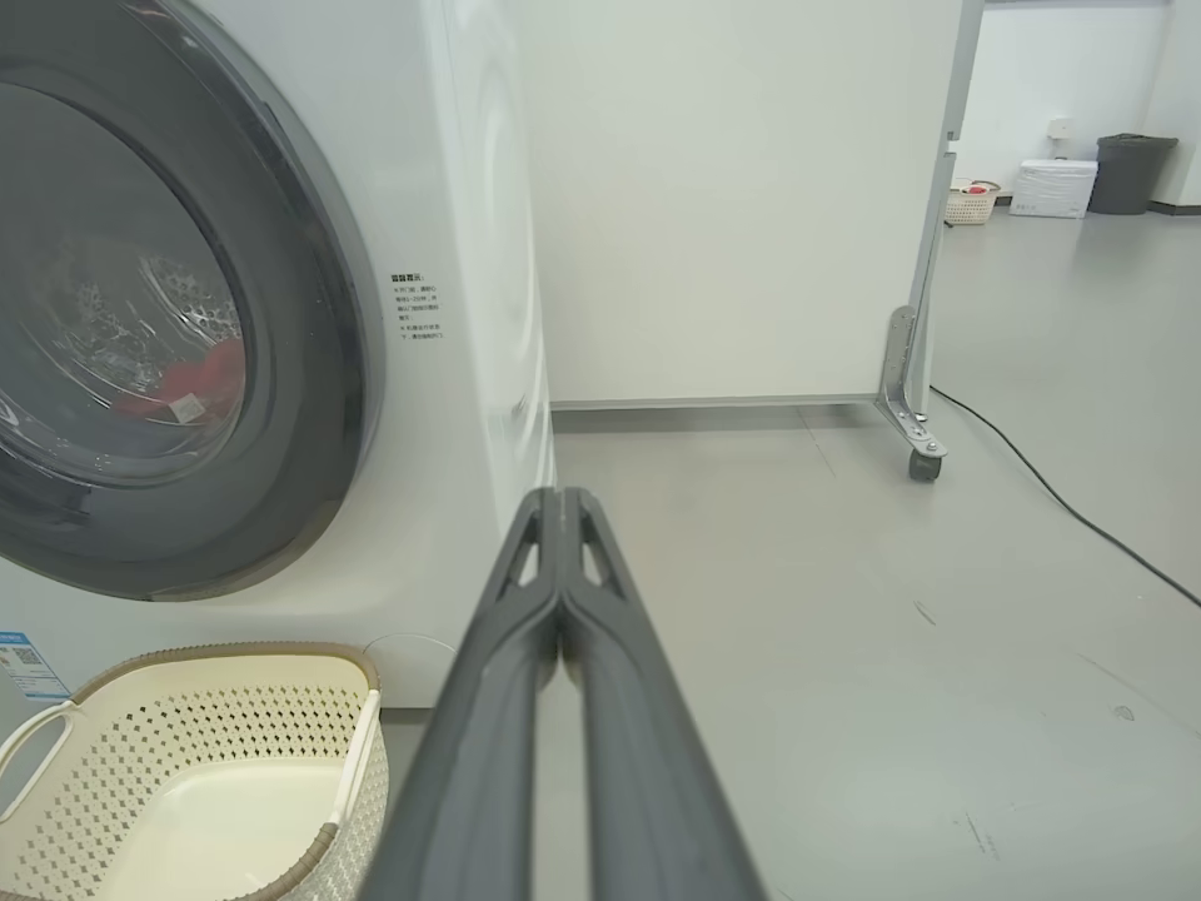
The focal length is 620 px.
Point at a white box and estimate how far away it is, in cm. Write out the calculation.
Pixel: (1046, 187)
Opposite edges: (1012, 185), (1091, 190)
Apparent size = √((1091 − 1012)² + (190 − 185)²) = 79 px
Physical size ≈ 28.3 cm
Distance = focal length × physical size ÷ apparent size = 620 × 28.3 ÷ 79 = 222.1 cm
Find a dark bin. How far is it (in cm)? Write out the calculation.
Pixel: (1126, 174)
Opposite edges: (1097, 170), (1159, 179)
Apparent size = √((1159 − 1097)² + (179 − 170)²) = 63 px
Physical size ≈ 22.1 cm
Distance = focal length × physical size ÷ apparent size = 620 × 22.1 ÷ 63 = 217.5 cm
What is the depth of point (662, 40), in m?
0.779
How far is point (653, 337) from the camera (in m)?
1.003
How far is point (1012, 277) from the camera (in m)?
1.702
